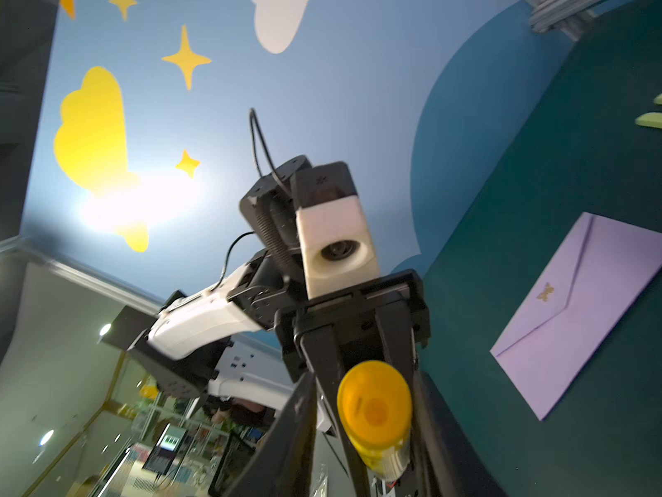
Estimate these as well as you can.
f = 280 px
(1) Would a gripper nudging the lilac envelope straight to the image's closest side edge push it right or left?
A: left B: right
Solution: B
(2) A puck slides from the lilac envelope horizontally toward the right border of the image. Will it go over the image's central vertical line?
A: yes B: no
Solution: B
